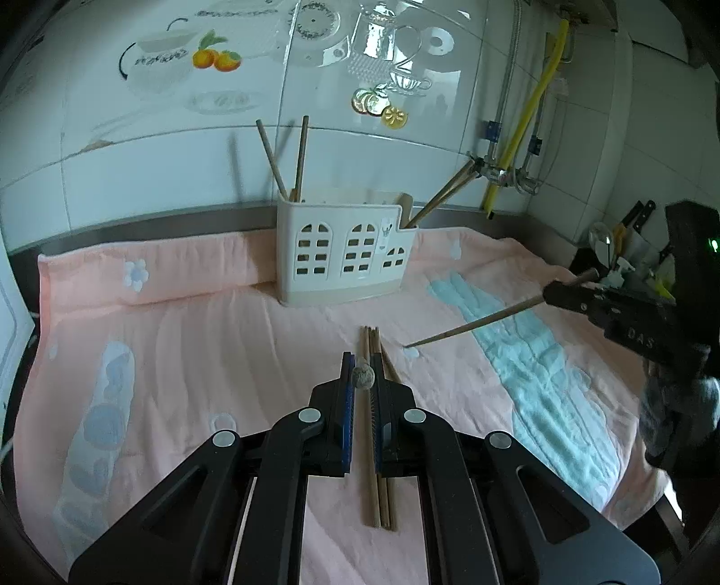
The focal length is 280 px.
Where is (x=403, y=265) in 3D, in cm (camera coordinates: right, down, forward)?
(6.3, -3.8, 41.8)

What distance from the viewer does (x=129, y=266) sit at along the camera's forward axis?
272mm

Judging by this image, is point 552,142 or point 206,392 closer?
point 206,392

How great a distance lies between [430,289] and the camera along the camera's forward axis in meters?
0.46

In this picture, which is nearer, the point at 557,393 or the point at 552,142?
the point at 557,393

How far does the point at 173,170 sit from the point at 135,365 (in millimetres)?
244

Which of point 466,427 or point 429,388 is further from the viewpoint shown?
point 429,388

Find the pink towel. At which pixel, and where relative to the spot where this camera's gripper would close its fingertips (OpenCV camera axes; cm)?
(180, 360), offset (-19.8, 4.1, 11.8)

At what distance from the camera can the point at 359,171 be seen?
1.316 ft

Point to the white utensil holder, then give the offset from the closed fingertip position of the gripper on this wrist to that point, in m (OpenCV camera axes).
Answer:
(344, 252), offset (-0.022, -0.083, 0.216)

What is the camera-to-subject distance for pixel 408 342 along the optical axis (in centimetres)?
34.4

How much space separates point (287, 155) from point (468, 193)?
14.78 inches

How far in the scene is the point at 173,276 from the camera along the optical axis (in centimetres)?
30.9

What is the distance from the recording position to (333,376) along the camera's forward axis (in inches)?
11.01

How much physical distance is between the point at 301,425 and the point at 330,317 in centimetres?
29.0

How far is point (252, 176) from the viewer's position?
33.3cm

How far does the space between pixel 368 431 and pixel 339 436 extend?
0.613 ft

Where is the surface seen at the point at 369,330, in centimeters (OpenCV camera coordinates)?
(0.9, 4.9, 34.6)

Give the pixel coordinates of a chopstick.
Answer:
(477, 322)

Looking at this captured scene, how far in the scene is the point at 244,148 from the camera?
30.6 cm
